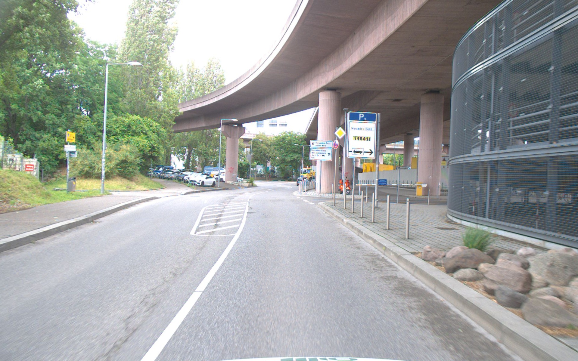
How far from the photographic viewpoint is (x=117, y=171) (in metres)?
41.6

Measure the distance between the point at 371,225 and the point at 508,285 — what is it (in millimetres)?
8469

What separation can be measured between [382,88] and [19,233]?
119 ft

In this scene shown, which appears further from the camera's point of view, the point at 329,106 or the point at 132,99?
the point at 132,99

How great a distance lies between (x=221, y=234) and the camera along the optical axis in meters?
13.0

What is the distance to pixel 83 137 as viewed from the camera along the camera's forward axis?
46308 millimetres

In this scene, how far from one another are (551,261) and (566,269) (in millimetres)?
221

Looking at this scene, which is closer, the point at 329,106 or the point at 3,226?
the point at 3,226

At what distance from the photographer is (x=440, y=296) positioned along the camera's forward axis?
643 cm

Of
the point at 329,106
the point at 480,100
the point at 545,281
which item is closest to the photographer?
the point at 545,281

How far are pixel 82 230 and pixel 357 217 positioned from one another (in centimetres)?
882

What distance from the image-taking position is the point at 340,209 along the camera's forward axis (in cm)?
2092

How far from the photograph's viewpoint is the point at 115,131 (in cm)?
4783

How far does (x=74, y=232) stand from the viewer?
43.3ft

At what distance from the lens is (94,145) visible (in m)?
46.5

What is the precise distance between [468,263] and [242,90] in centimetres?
5622

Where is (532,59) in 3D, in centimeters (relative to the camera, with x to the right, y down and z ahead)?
(568, -268, 1155)

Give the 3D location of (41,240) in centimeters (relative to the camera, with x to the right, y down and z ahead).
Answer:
(-590, 141, 1137)

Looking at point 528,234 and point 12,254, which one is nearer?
point 12,254

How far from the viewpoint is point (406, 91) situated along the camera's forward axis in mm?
44942

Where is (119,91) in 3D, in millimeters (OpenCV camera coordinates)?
(-19068, -8991, 53097)

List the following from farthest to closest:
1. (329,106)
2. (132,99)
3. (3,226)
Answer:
(132,99) > (329,106) > (3,226)

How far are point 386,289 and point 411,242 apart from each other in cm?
414
